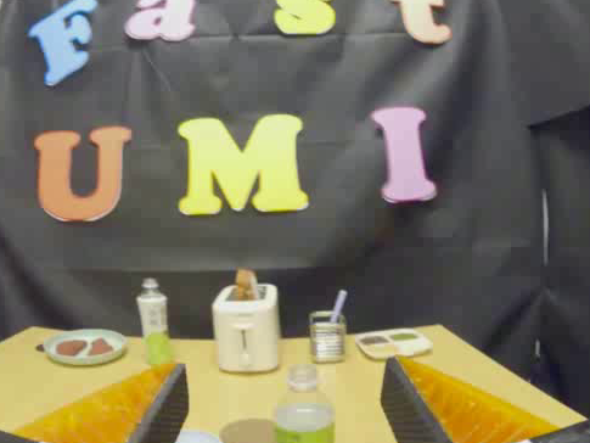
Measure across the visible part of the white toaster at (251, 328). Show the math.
Physical span ≈ 11.7 cm
Opposite edges: (214, 331), (279, 326)
Span in the image = √((279 − 214)² + (331 − 326)²) = 65 px
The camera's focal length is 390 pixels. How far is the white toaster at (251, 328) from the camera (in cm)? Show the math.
Depth = focal length × physical span ÷ span in the image = 390 × 11.7 ÷ 65 = 70.2 cm
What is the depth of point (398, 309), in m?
1.000
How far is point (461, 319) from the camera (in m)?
0.999
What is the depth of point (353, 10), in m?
1.036
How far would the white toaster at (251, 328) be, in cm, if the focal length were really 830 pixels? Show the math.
Depth = focal length × physical span ÷ span in the image = 830 × 11.7 ÷ 65 = 149.4 cm
